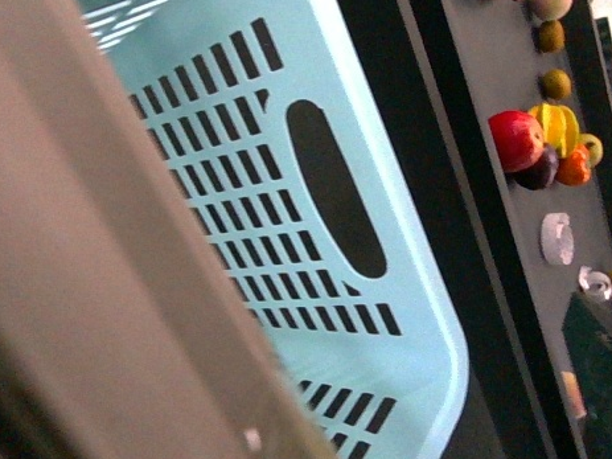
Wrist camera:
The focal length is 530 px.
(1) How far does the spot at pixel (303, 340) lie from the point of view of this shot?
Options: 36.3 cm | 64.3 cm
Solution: 36.3 cm
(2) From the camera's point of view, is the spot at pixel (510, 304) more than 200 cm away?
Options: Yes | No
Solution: No
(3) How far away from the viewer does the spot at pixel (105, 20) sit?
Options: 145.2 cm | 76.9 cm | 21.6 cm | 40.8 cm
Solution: 21.6 cm
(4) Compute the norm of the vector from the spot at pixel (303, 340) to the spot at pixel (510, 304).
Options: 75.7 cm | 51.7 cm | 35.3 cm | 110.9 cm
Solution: 51.7 cm
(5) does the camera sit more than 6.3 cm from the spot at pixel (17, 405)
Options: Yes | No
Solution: Yes
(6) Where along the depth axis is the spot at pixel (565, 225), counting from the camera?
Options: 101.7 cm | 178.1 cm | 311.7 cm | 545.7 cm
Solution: 101.7 cm
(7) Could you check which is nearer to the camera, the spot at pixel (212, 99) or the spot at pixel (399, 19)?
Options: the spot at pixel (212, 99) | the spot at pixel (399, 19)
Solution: the spot at pixel (212, 99)
